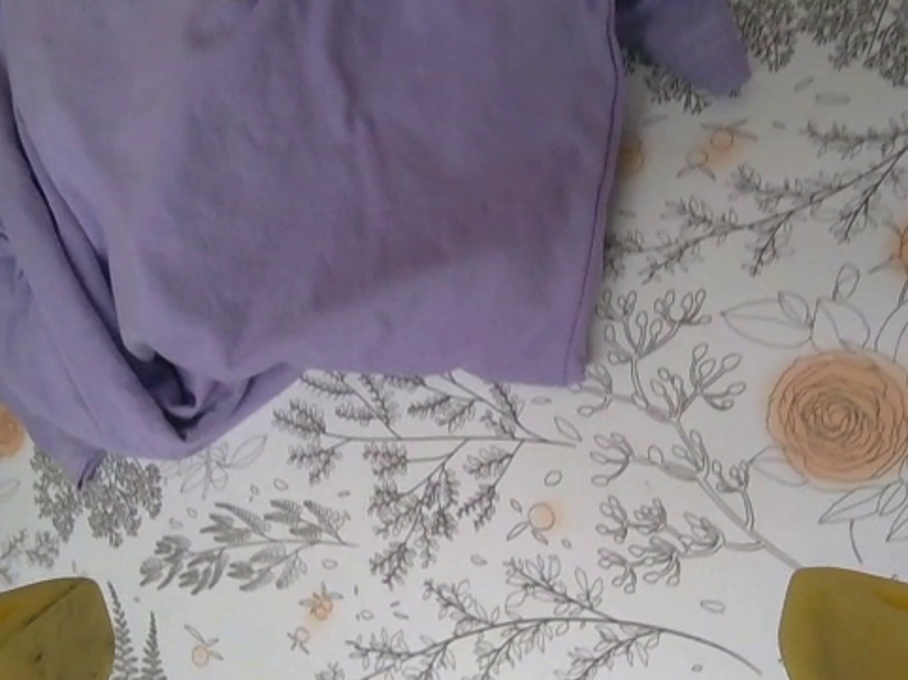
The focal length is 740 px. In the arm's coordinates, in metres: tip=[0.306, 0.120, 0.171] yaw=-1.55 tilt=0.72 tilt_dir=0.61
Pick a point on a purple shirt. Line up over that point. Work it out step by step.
Purple shirt: pixel (300, 159)
Going straight down, the gripper lands at: (657, 502)
Offset right in the picture: about -0.106 m
Offset up in the picture: about 0.117 m
Picture right, in the arm's axes = (cos(yaw), sin(yaw)) = (cos(-1.55), sin(-1.55)) = (0.021, -1.000)
Picture up, in the arm's axes = (-sin(yaw), cos(yaw)) = (1.000, 0.021)
Move = offset right * picture right + offset up * picture up = -0.106 * (0.021, -1.000) + 0.117 * (1.000, 0.021) = (0.115, 0.108) m
Target = tip + move = (0.306, 0.120) + (0.115, 0.108) = (0.421, 0.228) m
Length of the move = sqrt(0.115^2 + 0.108^2) = 0.158 m
Lined up already (within 0.02 m)? 0.158 >= 0.02, so no
